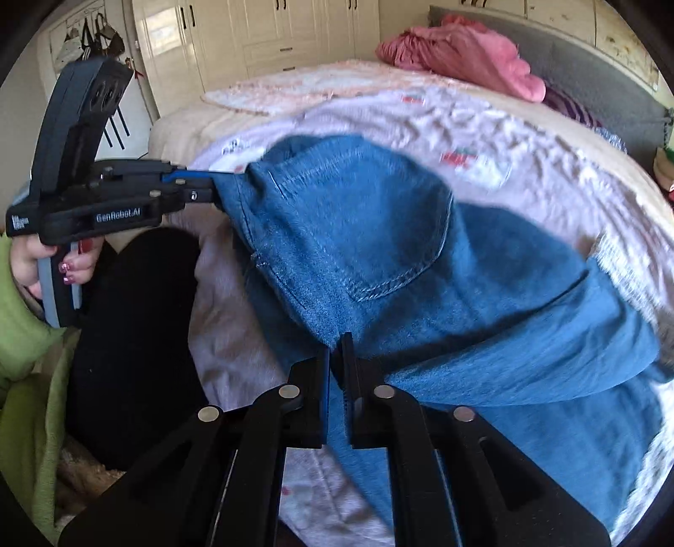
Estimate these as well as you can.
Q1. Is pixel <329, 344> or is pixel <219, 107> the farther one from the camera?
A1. Pixel <219, 107>.

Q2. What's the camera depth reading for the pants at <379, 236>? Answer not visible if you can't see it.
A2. Around 14.8 cm.

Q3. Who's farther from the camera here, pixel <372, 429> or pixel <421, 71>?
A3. Pixel <421, 71>.

